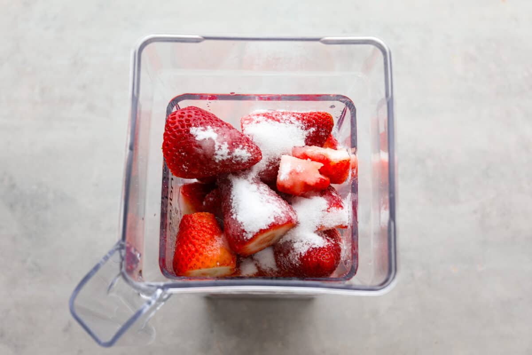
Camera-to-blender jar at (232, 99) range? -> I'd estimate 47.9 centimeters.
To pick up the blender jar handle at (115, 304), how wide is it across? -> Something like 4.9 centimeters.
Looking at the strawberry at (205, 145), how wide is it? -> I'd say 3.8 centimeters.
